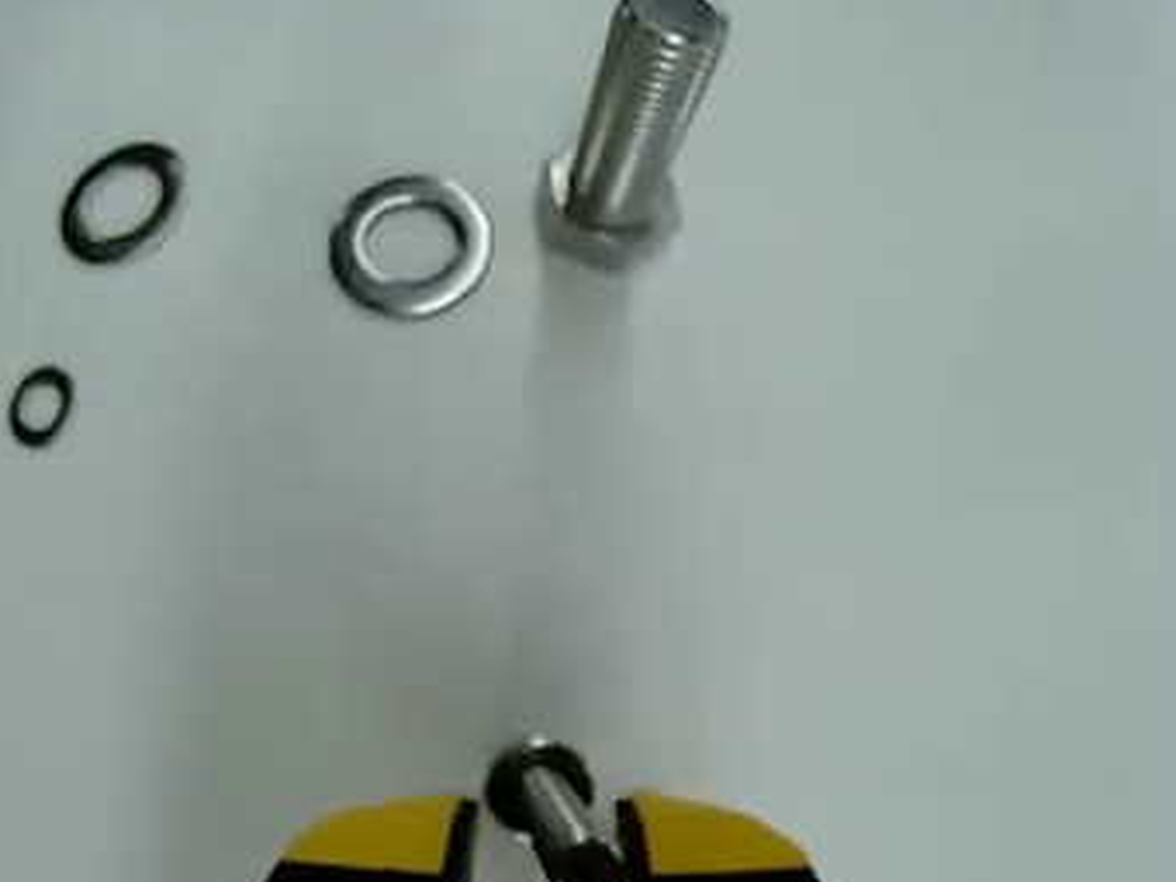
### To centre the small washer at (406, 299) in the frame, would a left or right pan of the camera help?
left

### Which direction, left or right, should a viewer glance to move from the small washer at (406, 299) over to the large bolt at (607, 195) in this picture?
right

